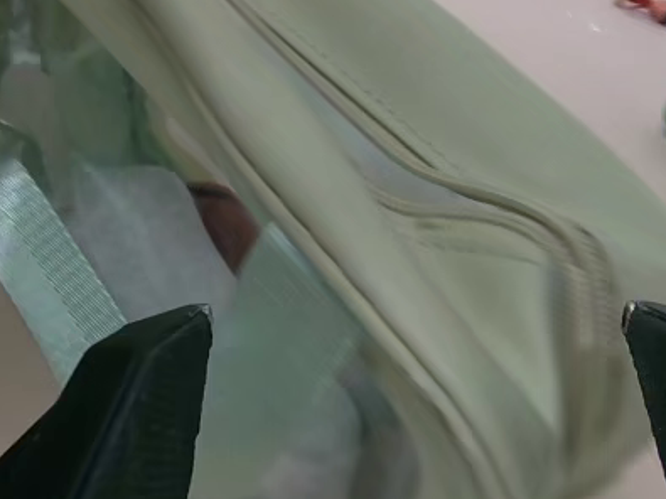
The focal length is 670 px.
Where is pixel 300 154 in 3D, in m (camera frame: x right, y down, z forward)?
(-0.005, -0.016, 0.116)

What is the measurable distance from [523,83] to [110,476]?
12.0 cm

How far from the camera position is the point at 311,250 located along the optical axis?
0.366ft

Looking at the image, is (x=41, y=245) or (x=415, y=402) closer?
(x=415, y=402)

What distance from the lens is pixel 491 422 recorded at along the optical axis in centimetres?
10.2

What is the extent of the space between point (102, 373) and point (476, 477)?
0.057 meters

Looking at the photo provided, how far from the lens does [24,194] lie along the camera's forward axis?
7.11 inches

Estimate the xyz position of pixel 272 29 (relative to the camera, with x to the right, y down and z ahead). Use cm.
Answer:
(-1.3, -4.6, 14.0)

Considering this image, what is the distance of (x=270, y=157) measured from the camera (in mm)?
115

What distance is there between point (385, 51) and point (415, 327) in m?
0.062

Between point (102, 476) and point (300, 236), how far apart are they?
57mm

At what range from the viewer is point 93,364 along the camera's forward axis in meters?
0.078

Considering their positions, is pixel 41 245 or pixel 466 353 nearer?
pixel 466 353

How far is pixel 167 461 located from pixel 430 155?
73 millimetres

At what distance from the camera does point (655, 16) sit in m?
0.683

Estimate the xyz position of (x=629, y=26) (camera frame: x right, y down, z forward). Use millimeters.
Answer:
(296, -223, 654)

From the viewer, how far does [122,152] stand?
0.645ft

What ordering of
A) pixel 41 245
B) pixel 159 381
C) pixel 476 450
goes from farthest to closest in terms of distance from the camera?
1. pixel 41 245
2. pixel 476 450
3. pixel 159 381

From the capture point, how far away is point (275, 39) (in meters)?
0.140

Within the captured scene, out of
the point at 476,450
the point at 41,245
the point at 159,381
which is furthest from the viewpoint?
the point at 41,245

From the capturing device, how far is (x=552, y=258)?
143 mm

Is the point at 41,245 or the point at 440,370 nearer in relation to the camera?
the point at 440,370
